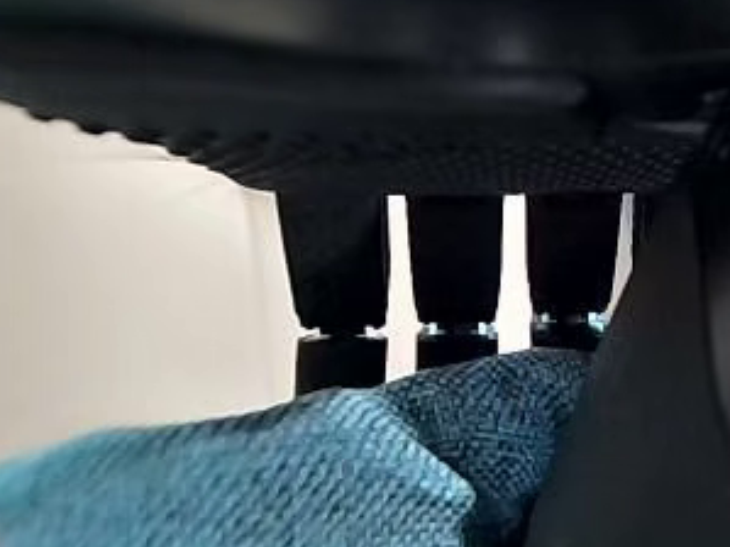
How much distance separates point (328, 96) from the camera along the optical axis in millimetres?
64

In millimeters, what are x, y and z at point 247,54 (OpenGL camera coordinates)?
(-9, 17, -62)

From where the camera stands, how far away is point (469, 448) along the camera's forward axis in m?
0.08

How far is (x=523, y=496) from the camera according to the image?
0.266 feet

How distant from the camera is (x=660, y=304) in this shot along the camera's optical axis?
6.5 centimetres

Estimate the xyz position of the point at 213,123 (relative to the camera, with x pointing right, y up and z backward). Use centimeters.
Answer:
(-1.3, 1.3, -7.0)

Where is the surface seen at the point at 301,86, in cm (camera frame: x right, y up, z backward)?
(-0.5, 1.5, -6.4)

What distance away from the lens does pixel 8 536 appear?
3.86 inches

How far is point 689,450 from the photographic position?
0.06 meters

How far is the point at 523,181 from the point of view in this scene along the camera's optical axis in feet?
0.27

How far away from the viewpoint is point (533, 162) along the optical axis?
0.08m

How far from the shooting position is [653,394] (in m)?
0.07

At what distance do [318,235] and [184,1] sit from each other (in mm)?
75

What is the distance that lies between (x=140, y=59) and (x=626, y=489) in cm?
5.7
